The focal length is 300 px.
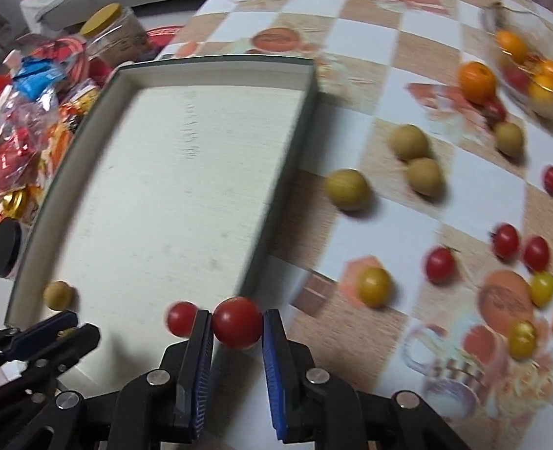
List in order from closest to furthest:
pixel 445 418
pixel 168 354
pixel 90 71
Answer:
pixel 168 354, pixel 445 418, pixel 90 71

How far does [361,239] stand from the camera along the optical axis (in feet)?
0.601

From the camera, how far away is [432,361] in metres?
0.149

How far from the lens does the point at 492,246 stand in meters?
0.161

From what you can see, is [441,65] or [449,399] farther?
[441,65]

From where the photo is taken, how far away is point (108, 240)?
218 millimetres

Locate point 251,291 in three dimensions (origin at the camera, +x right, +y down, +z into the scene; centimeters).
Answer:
(-1.5, 4.0, 17.8)

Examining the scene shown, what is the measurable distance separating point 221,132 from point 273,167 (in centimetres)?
5.7

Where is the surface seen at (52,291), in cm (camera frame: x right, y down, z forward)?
(-18.1, 5.2, 19.0)

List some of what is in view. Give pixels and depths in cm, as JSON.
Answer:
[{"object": "red tomato", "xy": [236, 320], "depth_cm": 10.8}]

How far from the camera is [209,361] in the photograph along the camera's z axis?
3.81 inches

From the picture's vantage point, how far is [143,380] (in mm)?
69

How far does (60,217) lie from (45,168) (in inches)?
11.73

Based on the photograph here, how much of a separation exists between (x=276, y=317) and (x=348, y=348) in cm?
7.6

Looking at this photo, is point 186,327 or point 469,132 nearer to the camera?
point 186,327

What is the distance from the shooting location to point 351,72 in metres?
0.229

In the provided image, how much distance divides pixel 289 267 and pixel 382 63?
194 millimetres

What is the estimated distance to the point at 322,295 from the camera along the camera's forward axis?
6.97 inches
